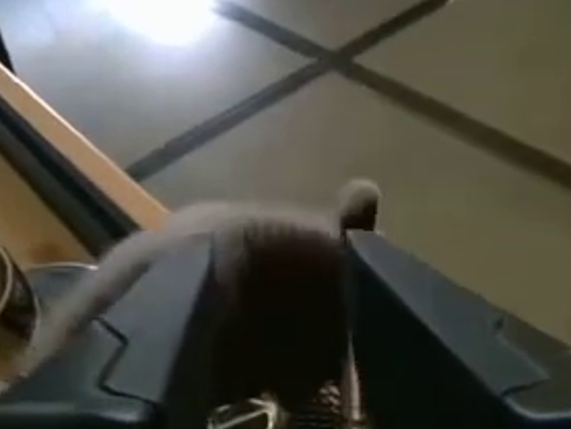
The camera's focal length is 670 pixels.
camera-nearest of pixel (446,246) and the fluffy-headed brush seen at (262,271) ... The fluffy-headed brush seen at (262,271).
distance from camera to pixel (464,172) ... 157.7 centimeters.
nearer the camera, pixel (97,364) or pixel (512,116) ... Pixel (97,364).
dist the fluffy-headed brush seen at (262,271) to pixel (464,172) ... 151.6 centimeters.
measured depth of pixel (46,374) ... 6.3 centimeters.
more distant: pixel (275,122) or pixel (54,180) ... Pixel (275,122).
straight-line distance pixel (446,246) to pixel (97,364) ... 140.6 centimeters.
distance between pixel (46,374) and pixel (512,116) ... 176.6 centimeters.
